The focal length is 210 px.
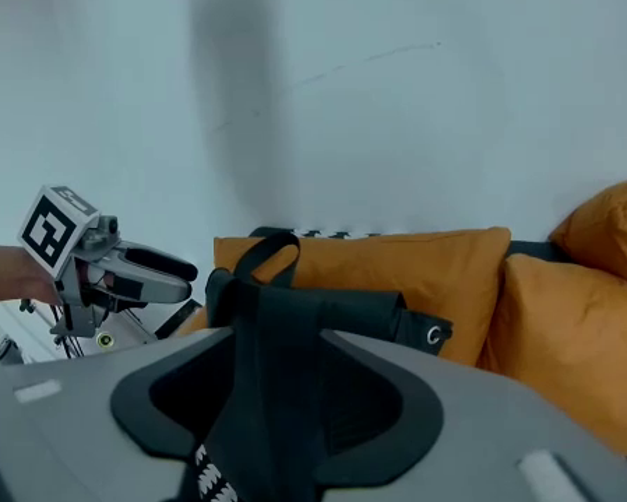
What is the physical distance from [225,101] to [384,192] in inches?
15.11

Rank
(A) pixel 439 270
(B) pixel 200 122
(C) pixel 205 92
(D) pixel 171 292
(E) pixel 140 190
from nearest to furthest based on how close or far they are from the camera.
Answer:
(D) pixel 171 292
(A) pixel 439 270
(C) pixel 205 92
(B) pixel 200 122
(E) pixel 140 190

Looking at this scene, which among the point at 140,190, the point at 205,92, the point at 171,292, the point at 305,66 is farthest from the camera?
the point at 140,190

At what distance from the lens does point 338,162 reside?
1.192 ft

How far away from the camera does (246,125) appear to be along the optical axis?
0.389 meters

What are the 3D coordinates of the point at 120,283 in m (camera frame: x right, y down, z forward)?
(-0.198, 0.038, 0.166)

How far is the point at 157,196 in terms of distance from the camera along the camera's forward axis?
0.748 meters

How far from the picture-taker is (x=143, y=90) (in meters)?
0.423

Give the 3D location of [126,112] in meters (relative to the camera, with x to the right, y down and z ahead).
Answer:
(-0.699, -0.526, 0.513)

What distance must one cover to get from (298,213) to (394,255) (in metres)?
0.273

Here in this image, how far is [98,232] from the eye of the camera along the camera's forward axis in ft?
0.546

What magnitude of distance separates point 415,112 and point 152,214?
3.514 feet

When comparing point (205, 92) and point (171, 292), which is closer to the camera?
point (171, 292)

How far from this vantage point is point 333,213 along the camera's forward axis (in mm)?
440

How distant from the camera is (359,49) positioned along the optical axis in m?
0.227

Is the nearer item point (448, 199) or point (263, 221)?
point (448, 199)

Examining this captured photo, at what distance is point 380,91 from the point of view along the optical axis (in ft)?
0.846

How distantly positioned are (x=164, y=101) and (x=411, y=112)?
2.080 ft

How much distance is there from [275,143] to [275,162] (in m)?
0.044

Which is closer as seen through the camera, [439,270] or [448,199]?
[439,270]

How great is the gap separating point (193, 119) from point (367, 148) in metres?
0.449

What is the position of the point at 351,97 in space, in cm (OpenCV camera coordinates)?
(6.5, -23.4, 28.0)

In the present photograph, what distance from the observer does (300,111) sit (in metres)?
0.328
